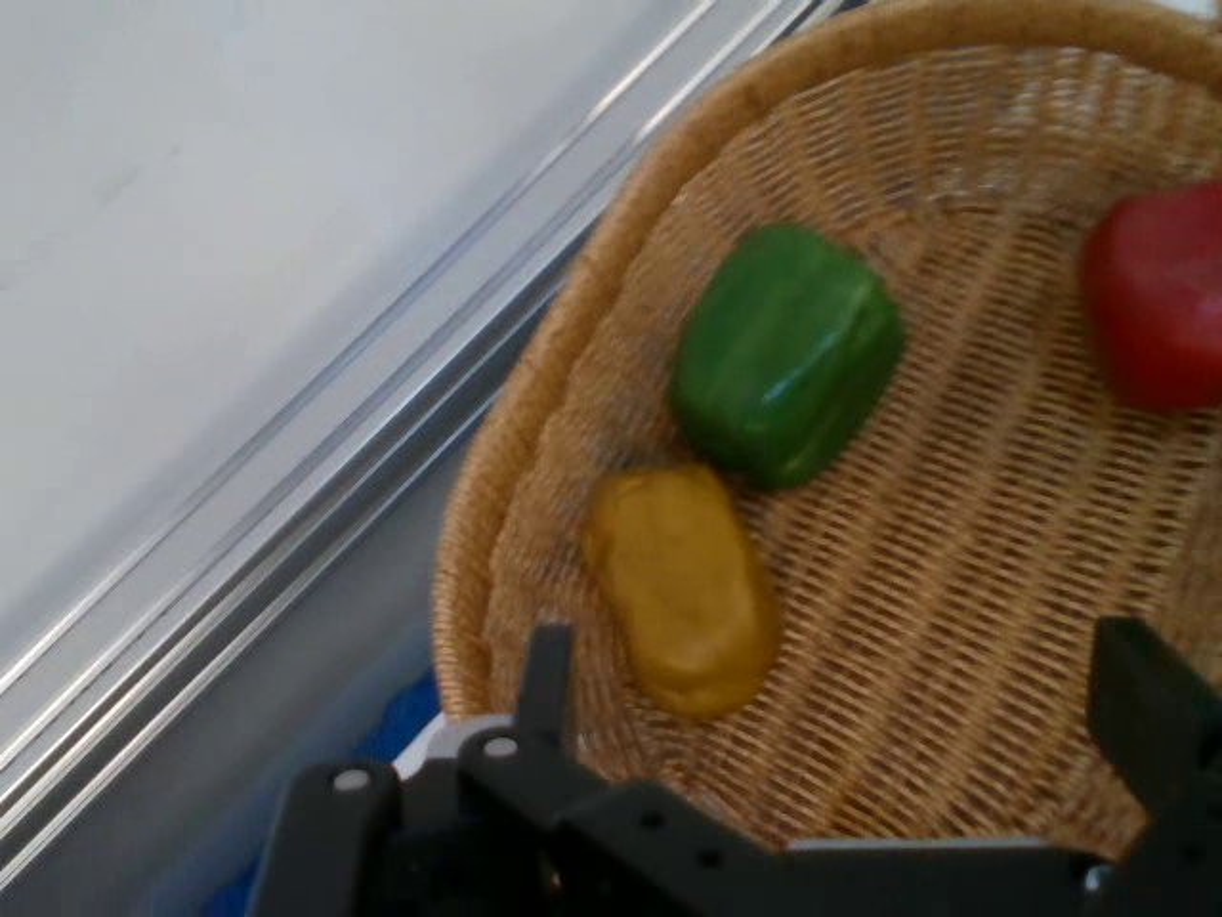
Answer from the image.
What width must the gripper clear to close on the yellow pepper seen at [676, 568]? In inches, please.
2.0 in
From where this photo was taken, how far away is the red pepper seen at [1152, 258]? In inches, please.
14.3 in
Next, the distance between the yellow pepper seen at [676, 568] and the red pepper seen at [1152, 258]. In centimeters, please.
17.8 cm
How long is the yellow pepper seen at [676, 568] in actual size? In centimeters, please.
8.5 cm
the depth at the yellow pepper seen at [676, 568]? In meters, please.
0.377 m
